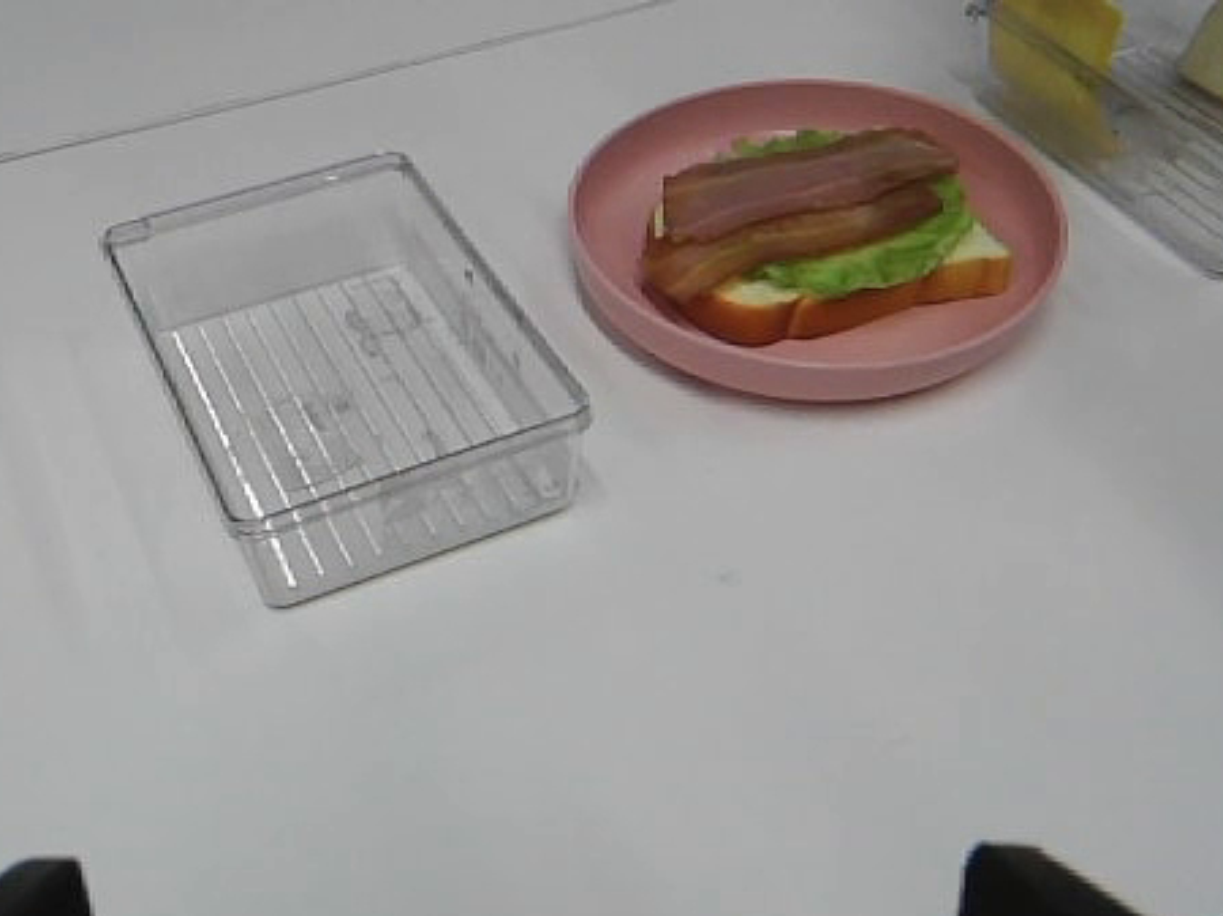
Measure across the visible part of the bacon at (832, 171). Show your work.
Real size: about 12.2 cm
Edges: (663, 211), (938, 146)
Size in pixels = sqrt((938 - 663)^2 + (211 - 146)^2) = 283 px
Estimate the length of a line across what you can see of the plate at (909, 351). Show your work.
Real size: about 20.4 cm
Edges: (572, 240), (1064, 240)
Size in pixels = 1064 - 572 = 492 px
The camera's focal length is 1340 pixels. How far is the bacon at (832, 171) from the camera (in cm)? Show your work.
Depth = focal length * real size / size in pixels = 1340 * 12.2 / 283 = 57.8 cm
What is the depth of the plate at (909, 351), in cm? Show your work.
Depth = focal length * real size / size in pixels = 1340 * 20.4 / 492 = 55.6 cm
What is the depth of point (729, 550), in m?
0.488
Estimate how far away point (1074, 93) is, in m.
0.619
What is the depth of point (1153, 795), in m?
0.416
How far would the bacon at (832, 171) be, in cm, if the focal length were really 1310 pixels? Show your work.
Depth = focal length * real size / size in pixels = 1310 * 12.2 / 283 = 56.5 cm
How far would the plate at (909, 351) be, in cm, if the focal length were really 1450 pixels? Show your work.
Depth = focal length * real size / size in pixels = 1450 * 20.4 / 492 = 60.1 cm
